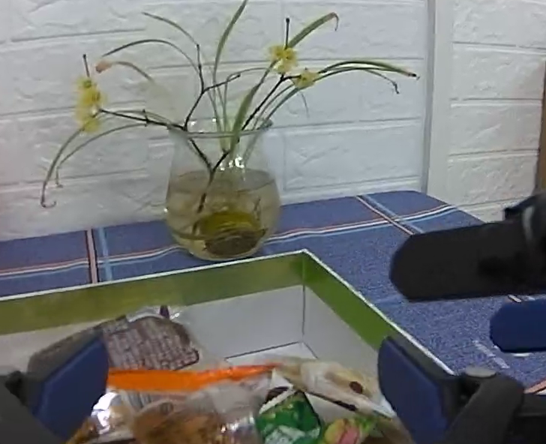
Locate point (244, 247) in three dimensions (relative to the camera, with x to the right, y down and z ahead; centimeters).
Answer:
(-2.6, 2.2, 49.9)

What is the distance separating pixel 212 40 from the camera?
557mm

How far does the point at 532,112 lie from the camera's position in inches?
28.80

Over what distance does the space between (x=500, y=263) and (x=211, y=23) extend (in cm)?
49.4

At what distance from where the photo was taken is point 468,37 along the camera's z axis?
2.149 feet

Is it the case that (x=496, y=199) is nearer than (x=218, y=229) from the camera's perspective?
No

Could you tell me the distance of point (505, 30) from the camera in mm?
671

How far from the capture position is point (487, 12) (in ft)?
2.145

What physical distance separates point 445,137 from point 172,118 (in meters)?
0.350

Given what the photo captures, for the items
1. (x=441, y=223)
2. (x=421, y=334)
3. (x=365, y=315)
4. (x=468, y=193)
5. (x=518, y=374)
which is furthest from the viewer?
(x=468, y=193)

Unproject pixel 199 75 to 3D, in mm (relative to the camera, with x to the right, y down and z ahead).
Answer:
(-74, -150, 556)

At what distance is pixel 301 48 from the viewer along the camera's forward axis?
0.590 m

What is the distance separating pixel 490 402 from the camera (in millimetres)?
89

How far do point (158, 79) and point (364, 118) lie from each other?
24.9cm

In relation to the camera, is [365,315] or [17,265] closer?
[365,315]

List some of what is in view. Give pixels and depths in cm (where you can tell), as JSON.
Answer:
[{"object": "green-rimmed white box", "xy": [301, 271], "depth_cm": 34.6}, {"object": "green packet", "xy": [301, 440]}, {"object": "dark packet", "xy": [151, 343], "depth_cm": 24.1}]

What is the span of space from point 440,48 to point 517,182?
247mm

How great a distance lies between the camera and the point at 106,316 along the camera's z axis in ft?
1.003
